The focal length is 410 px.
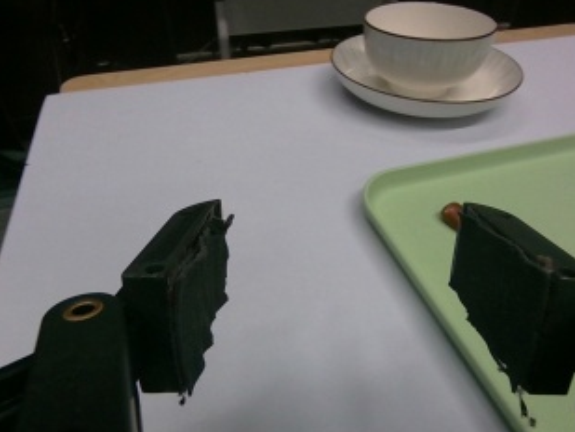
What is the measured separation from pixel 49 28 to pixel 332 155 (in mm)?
1277

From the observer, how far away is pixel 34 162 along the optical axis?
12.49 inches

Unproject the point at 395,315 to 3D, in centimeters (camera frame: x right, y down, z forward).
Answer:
(5.6, 5.2, 20.8)

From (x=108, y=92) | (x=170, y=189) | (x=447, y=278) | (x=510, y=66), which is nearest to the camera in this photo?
(x=447, y=278)

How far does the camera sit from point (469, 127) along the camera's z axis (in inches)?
13.90

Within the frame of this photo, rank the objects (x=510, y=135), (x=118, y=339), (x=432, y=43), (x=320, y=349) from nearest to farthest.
(x=118, y=339) < (x=320, y=349) < (x=432, y=43) < (x=510, y=135)

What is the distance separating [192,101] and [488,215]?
349mm

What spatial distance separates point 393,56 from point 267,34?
163.7 cm

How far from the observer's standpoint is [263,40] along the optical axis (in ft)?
6.258

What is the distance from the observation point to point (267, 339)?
0.199m

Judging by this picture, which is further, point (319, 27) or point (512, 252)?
point (319, 27)

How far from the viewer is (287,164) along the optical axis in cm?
31.1

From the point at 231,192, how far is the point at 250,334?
0.379ft

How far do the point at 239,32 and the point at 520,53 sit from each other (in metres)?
1.453

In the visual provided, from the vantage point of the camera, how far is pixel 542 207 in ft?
0.871

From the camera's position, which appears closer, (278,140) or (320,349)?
(320,349)

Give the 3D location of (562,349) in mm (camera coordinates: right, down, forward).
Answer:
(51, 25, 72)

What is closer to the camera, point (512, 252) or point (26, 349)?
point (512, 252)

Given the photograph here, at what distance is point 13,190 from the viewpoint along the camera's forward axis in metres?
1.346

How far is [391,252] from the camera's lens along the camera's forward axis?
23.0cm

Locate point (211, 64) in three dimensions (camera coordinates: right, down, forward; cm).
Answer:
(-9.7, -19.4, 52.0)

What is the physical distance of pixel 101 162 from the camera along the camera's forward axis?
31.6 cm

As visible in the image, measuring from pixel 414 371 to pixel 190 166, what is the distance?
0.213 metres
